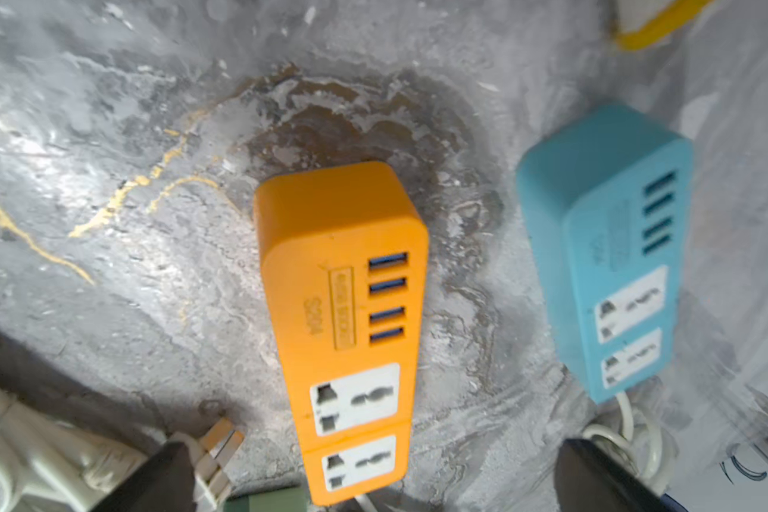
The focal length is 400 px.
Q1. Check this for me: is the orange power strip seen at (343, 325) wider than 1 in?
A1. Yes.

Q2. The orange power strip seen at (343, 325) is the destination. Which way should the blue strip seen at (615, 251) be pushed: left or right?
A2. Left.

